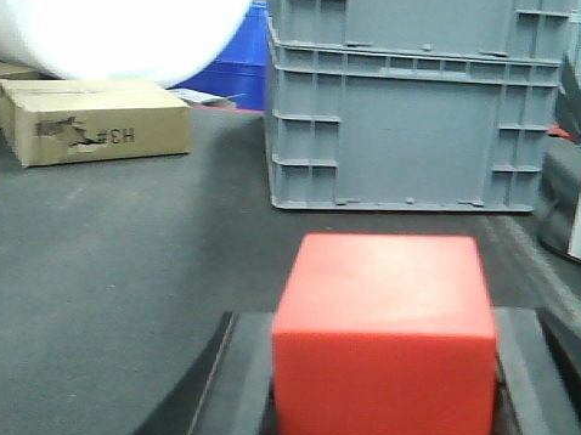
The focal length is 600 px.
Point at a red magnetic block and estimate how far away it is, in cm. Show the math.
Location: (384, 334)
Edge pixels: (275, 366), (495, 366)
Span in the image = 495 - 275 = 220 px
Actual span ≈ 3.2 cm
Distance from the camera = focal length · actual span / span in the image = 600 · 3.2 / 220 = 8.7 cm
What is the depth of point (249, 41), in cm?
151.1
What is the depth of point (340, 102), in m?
0.799
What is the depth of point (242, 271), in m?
0.667
